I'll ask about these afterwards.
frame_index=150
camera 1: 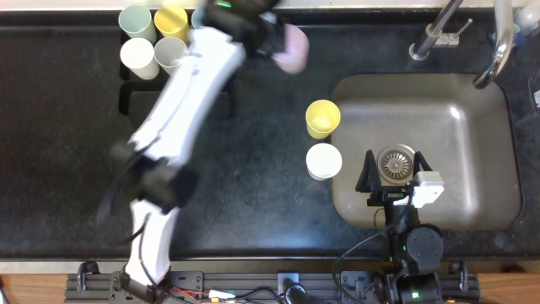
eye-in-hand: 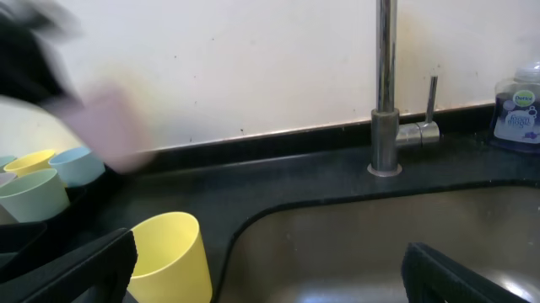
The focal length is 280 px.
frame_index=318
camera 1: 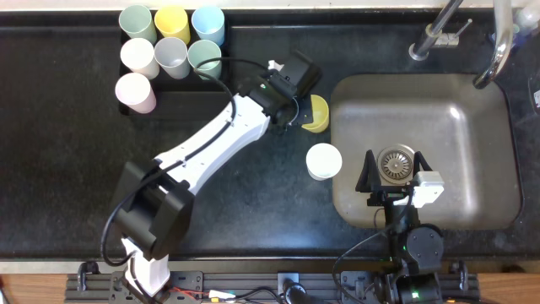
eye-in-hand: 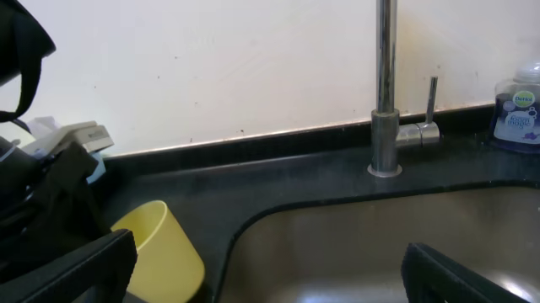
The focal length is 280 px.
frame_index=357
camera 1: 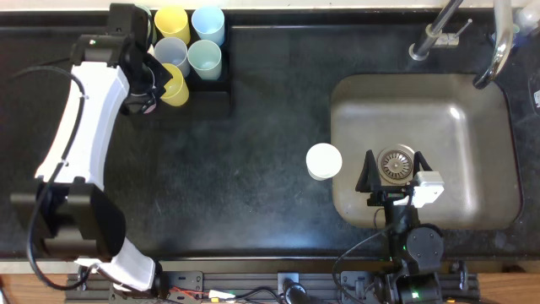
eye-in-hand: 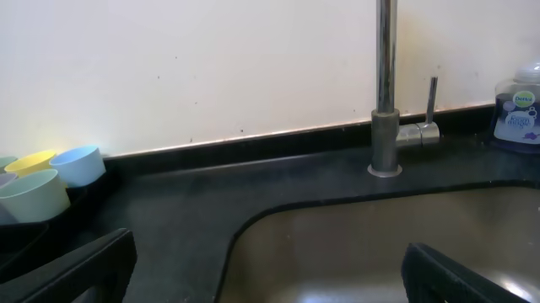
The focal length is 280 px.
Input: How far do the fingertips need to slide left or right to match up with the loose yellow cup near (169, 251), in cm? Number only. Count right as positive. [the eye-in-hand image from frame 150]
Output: -10.1
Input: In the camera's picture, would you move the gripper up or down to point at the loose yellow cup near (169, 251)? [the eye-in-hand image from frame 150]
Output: down
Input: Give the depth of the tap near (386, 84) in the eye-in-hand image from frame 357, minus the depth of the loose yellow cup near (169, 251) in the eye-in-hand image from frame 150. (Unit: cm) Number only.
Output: 7.8
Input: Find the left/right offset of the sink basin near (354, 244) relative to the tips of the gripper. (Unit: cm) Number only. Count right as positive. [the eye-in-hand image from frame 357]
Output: +11.7
